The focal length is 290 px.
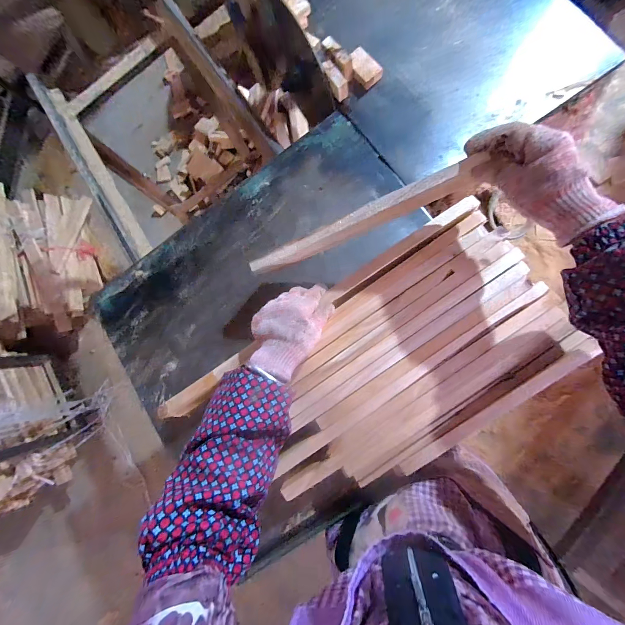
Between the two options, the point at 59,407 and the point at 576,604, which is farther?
the point at 59,407

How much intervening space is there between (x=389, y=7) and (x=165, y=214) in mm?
1321

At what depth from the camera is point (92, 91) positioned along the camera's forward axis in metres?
0.81

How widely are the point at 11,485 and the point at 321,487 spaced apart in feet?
3.96

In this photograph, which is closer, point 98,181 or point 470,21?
point 470,21

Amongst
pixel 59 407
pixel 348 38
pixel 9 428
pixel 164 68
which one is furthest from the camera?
pixel 164 68

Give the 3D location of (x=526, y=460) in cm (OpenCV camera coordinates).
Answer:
(80.3, 55.6, 110.2)

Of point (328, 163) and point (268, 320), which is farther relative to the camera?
point (328, 163)

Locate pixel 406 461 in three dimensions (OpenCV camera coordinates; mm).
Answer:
(129, 207, 406)

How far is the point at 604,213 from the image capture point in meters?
0.28

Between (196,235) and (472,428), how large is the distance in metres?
1.15

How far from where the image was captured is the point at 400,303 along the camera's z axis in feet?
1.42

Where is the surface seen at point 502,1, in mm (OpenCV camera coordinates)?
(342, -559, 527)

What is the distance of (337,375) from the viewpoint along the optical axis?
0.44 m

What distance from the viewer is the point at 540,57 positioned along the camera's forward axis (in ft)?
1.66

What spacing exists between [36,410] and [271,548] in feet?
3.87

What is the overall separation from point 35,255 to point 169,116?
0.94m

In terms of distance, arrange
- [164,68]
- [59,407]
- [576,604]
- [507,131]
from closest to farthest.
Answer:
[576,604] < [507,131] < [59,407] < [164,68]

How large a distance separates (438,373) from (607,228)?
23.7 centimetres

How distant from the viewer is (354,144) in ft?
1.78

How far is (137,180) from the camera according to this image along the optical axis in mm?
1111

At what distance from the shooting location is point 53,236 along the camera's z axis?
1.29 m

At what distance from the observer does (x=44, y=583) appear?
128.2cm
